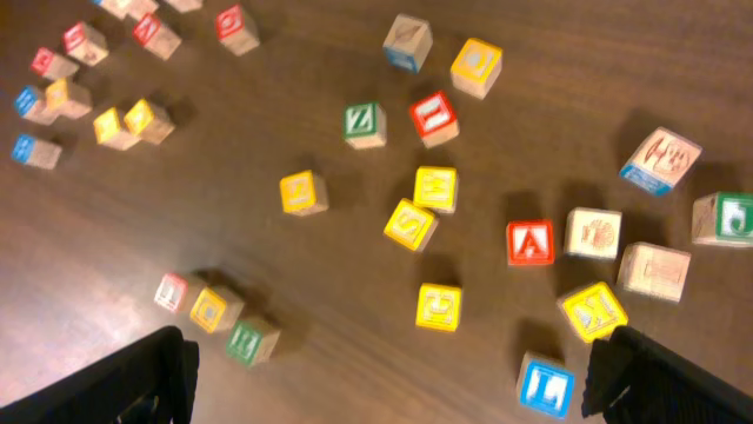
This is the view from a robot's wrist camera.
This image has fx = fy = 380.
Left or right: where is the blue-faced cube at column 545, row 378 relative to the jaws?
right
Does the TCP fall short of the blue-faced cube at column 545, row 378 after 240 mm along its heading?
no
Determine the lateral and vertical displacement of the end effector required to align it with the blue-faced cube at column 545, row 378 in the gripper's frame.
right 118 mm and down 143 mm
